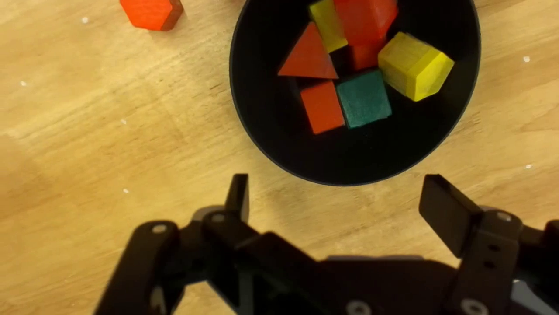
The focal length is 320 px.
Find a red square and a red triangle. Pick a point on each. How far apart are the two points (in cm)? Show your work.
Red square: pixel (322, 107), depth: about 25.5 cm
Red triangle: pixel (307, 58), depth: about 23.8 cm
Difference across the image: about 3.6 cm
Depth difference = 25.5 - 23.8 = 1.7 cm
Distance = sqrt(difference across the image^2 + depth difference^2) = sqrt(3.6^2 + 1.7^2) = 4.0 cm
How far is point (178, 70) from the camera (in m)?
0.283
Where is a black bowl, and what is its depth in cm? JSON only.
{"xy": [349, 153], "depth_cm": 28.1}
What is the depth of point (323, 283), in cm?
7.5
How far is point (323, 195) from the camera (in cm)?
33.2
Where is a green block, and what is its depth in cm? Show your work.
Location: (364, 99)
Edges: (357, 76), (370, 122)
Size in pixels = sqrt((370 - 357)^2 + (122 - 76)^2) = 48 px
True size: about 4.0 cm
Depth = focal length * true size / size in pixels = 320 * 4.0 / 48 = 26.7 cm
